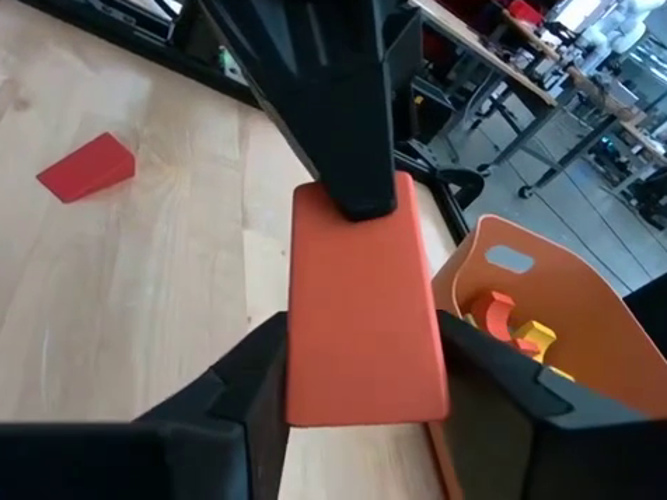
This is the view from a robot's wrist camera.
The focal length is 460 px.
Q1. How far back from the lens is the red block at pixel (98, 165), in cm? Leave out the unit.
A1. 32.2

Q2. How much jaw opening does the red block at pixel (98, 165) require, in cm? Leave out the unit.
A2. 3.3

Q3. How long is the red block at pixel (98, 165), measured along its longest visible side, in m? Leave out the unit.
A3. 0.058

